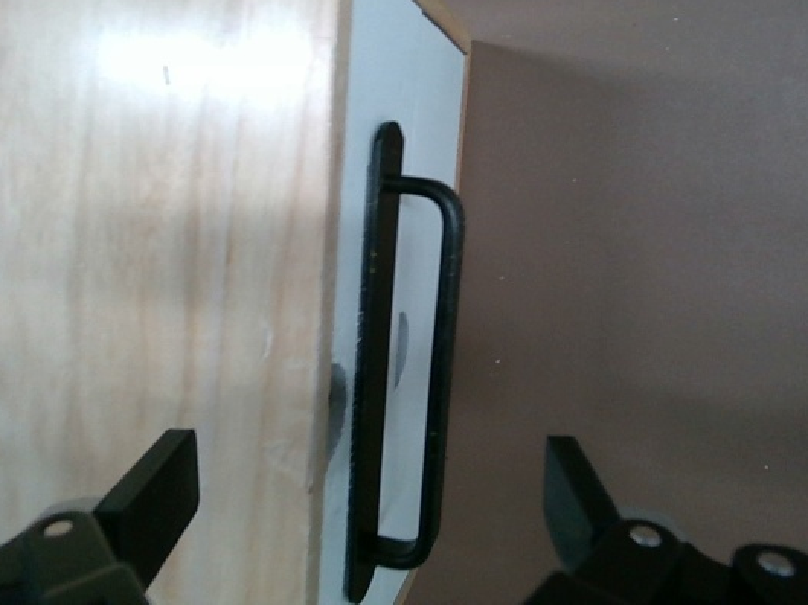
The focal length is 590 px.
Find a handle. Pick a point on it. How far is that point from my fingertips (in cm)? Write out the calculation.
Where the fingertips would meet: pixel (371, 469), depth: about 16.4 cm
Handle: pixel (371, 550), depth: about 24.5 cm
Ahead = object depth - fingertip depth = 24.5 - 16.4 = 8.1 cm
Right of the fingertips: about -0.5 cm
Down from the fingertips: about 6.5 cm
Distance = sqrt(ahead^2 + right^2 + down^2) = sqrt(8.1^2 + (-0.5)^2 + 6.5^2) = 10.4 cm
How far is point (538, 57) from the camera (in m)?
0.364
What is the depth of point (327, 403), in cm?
20.1
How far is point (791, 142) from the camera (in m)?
0.329
